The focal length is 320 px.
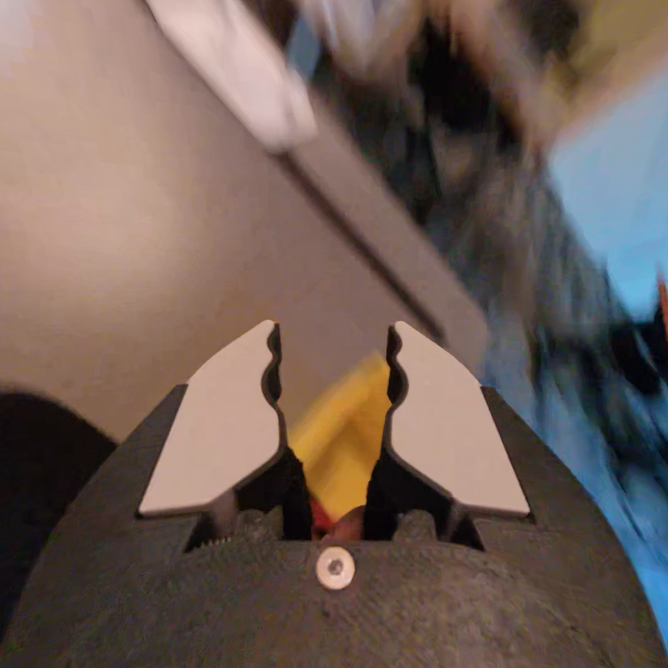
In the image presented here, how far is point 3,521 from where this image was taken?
0.22 meters

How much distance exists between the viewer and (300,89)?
0.59m

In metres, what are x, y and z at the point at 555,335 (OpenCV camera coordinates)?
(1.859, 0.015, 2.702)

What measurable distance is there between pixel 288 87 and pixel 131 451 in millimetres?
665

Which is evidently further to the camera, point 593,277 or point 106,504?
point 593,277

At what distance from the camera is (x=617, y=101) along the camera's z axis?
3261mm

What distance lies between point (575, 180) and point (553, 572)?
4945mm

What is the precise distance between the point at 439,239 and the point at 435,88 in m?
0.81

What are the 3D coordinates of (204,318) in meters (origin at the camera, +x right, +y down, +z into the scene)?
(-0.146, -0.017, 0.364)

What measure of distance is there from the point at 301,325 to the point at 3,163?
32.7 cm

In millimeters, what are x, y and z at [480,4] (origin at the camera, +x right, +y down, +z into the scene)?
(616, -1379, 1406)

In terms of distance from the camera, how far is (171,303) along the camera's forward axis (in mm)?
349

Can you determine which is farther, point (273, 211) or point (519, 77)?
point (519, 77)

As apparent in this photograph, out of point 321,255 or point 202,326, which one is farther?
point 321,255

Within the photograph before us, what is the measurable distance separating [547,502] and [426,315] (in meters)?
0.56

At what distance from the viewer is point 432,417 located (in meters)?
0.08

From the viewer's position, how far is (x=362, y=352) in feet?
1.57

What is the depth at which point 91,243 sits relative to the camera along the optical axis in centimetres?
32.5

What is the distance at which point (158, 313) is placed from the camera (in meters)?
0.34

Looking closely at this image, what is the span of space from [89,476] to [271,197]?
397 millimetres

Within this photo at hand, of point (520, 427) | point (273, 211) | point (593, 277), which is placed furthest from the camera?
point (593, 277)

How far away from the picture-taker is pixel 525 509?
0.06 meters

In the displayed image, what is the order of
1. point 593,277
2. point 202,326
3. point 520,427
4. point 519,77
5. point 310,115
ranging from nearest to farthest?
point 520,427
point 202,326
point 310,115
point 519,77
point 593,277
